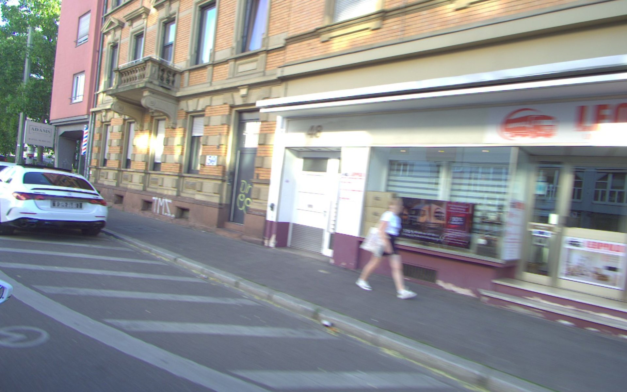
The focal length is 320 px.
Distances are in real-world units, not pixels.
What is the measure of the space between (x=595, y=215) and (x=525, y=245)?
493 cm

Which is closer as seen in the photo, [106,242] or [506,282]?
[506,282]

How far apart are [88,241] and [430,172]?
7.77m

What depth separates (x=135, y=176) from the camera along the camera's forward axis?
13.2 m

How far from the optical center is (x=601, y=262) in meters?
5.26

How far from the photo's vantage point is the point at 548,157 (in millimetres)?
5722

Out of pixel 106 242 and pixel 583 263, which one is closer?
pixel 583 263

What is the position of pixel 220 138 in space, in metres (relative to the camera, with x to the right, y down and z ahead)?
(-2.92, -1.98, 9.93)

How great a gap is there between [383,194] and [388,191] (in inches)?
48.2

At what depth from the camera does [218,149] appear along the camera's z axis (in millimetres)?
10047

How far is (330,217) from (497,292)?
12.6 feet

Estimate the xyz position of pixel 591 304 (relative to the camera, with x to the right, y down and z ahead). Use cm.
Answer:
(412, 143, 480)

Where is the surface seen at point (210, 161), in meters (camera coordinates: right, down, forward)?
(-3.32, -1.31, 10.26)

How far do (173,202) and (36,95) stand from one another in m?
20.9

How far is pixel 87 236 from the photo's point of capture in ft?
26.0

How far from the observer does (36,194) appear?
6478 millimetres

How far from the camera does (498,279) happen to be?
561cm

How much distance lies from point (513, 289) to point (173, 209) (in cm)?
1024

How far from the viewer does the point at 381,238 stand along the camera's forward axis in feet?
17.3

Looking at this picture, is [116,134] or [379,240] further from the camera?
[116,134]

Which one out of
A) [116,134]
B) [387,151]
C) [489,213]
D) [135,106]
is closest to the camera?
[489,213]

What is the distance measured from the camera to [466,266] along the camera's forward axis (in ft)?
18.9

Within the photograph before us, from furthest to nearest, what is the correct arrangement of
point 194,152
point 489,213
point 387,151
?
point 194,152
point 387,151
point 489,213
